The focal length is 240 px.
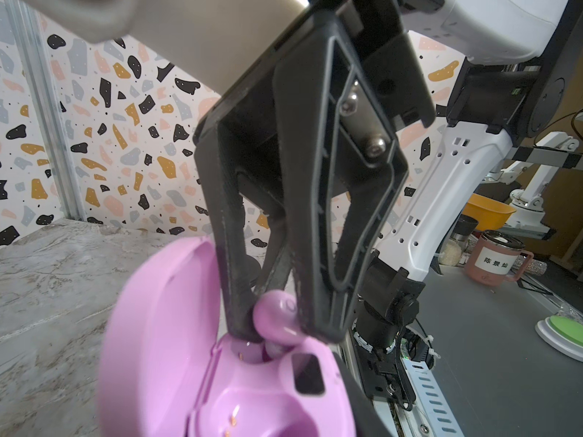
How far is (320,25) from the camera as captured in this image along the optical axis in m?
0.078

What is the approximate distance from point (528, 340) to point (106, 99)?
104.0 centimetres

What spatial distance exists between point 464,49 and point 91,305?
0.600 m

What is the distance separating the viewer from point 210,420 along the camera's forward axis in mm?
57

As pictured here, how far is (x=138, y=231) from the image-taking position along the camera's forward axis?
0.614m

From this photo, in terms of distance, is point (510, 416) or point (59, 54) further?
point (59, 54)

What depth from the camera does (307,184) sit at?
0.070 meters

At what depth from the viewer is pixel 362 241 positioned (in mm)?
89

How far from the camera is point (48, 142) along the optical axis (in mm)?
574

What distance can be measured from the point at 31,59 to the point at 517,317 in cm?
119.1

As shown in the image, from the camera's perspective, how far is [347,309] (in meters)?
0.075

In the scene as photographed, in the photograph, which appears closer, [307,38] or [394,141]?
[307,38]

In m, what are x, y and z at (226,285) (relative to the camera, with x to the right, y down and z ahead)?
(-0.022, 0.021, 0.080)

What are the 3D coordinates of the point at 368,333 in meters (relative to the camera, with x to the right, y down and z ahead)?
(0.123, 0.175, 0.398)

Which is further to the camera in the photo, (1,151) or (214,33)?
(1,151)

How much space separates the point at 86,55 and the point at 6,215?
0.384m

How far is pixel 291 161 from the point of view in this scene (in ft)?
0.244
